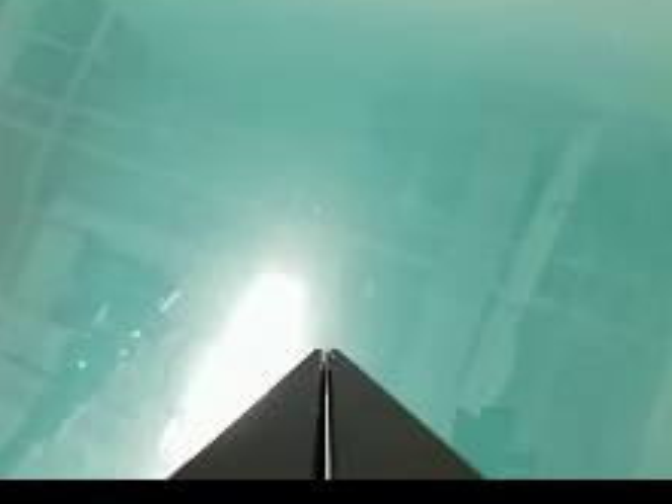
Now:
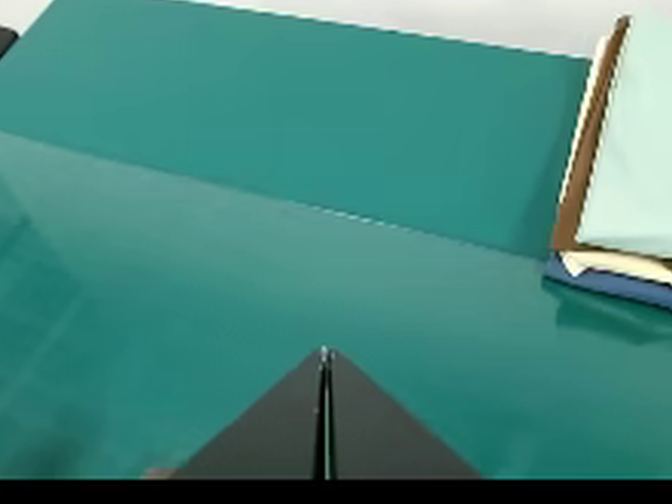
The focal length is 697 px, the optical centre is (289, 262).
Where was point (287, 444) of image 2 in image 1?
on the gripper
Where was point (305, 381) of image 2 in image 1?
on the gripper
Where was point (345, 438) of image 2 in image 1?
on the gripper
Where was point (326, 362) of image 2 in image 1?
on the gripper
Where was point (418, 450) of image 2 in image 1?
on the gripper
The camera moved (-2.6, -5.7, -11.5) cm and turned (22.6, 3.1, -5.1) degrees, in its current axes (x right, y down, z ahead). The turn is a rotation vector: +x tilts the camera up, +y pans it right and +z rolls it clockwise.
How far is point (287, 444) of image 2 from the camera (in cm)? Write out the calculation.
Match in image 1: it moves with the camera, so can't triangulate
Depth by eye ~ 11.7 cm
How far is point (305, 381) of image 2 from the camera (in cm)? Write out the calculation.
Match in image 1: it moves with the camera, so can't triangulate
Depth by eye ~ 14.8 cm
